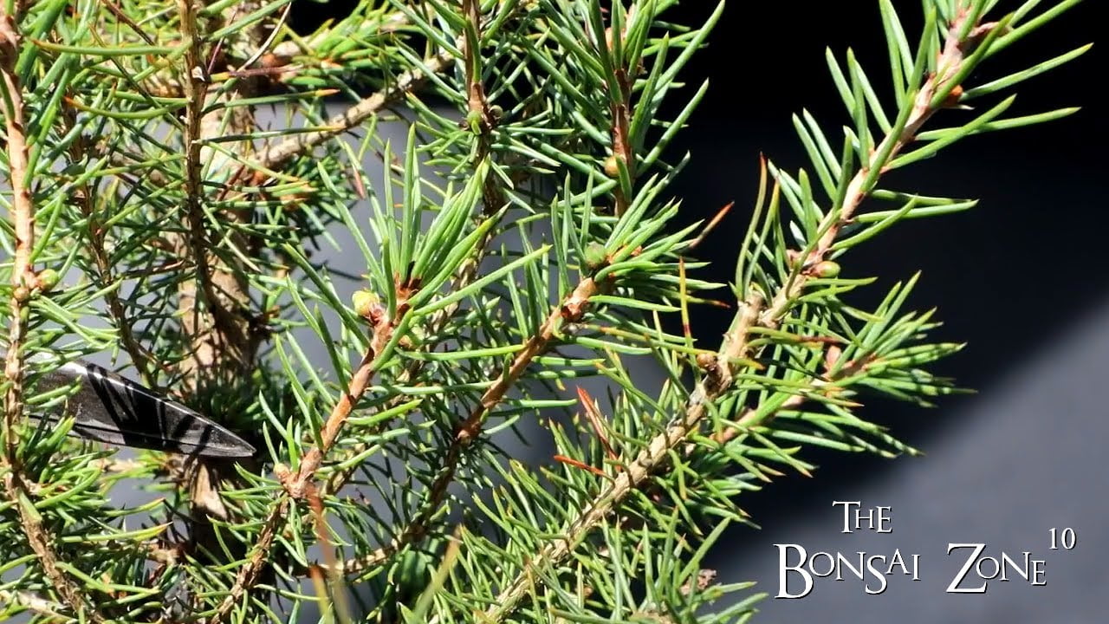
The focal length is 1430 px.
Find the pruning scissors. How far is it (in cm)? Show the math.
Position in the image: (134, 415)
Edges: (39, 382), (252, 453)
Size in pixels = √((252 − 39)² + (453 − 382)²) = 225 px
True size ≈ 3.3 cm
Depth = focal length × true size / size in pixels = 1430 × 3.3 / 225 = 21.0 cm
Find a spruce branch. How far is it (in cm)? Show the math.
Position in the image: (475, 425)
Edges: (355, 573), (590, 277)
Size in pixels = √((590 − 355)² + (573 − 277)²) = 378 px
True size ≈ 5.7 cm
Depth = focal length × true size / size in pixels = 1430 × 5.7 / 378 = 21.6 cm
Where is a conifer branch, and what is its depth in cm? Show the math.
Position in the image: (731, 344)
Edges: (500, 620), (979, 29)
Size in pixels = √((979 − 500)² + (620 − 29)²) = 761 px
True size ≈ 10.3 cm
Depth = focal length × true size / size in pixels = 1430 × 10.3 / 761 = 19.4 cm
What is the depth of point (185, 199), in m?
0.231
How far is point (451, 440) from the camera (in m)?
0.226
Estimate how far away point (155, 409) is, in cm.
21.0
